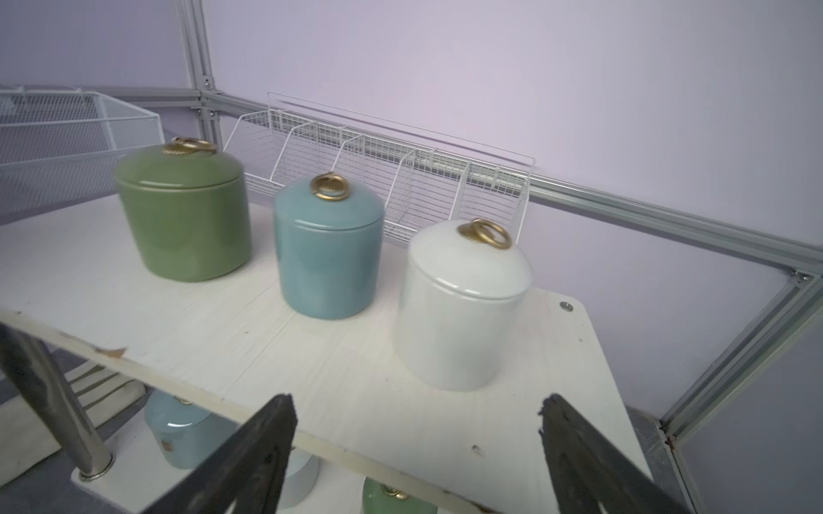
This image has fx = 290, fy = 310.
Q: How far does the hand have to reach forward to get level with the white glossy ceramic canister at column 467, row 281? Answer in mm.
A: 64 mm or so.
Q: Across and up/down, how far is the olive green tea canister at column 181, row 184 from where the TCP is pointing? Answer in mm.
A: Shift it 152 mm left and 40 mm up.
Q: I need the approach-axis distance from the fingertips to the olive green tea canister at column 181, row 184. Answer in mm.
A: 121 mm in the pointing direction.
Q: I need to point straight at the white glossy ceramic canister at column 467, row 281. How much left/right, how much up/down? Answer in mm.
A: 27 mm right and 8 mm up in the gripper's own frame.
